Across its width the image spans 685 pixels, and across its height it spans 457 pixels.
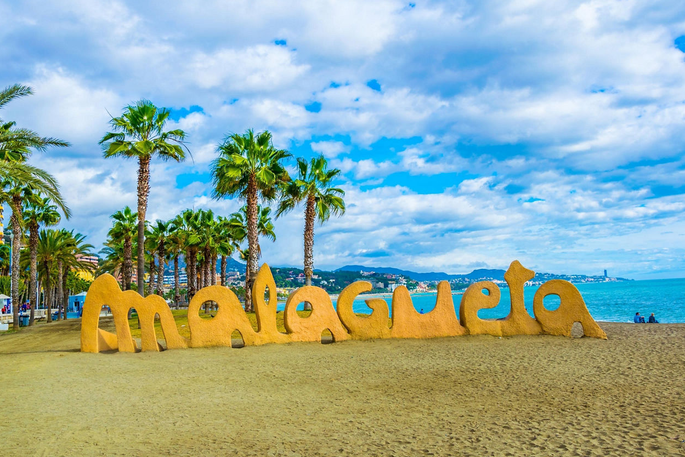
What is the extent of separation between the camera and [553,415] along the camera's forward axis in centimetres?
807

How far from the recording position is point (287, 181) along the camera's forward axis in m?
26.8

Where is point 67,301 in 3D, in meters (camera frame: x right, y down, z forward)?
(-32.76, 8.72, 57.48)

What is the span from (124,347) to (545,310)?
14425 millimetres

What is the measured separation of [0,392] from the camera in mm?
9647

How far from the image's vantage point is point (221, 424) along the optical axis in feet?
24.8

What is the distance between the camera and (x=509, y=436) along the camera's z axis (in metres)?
6.98

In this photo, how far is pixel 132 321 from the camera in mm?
32292

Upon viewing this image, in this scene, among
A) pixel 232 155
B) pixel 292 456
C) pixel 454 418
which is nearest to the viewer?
pixel 292 456

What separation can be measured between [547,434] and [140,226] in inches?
899

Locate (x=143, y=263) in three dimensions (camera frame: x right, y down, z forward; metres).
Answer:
(-10.43, 1.85, 25.26)

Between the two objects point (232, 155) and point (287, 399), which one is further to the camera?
point (232, 155)

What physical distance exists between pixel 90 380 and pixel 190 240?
26.3 m

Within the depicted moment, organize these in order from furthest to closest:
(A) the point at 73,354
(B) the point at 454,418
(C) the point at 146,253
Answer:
(C) the point at 146,253
(A) the point at 73,354
(B) the point at 454,418

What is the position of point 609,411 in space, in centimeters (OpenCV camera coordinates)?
(454, 311, 825)

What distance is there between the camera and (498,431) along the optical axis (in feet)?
23.7

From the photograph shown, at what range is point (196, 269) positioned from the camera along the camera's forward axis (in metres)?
48.8

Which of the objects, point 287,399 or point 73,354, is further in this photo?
point 73,354

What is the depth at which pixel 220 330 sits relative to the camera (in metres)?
15.9

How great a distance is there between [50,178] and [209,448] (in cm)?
1457

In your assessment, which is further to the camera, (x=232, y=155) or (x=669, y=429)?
(x=232, y=155)

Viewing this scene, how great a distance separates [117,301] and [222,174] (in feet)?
36.6

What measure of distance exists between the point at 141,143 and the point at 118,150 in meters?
1.14
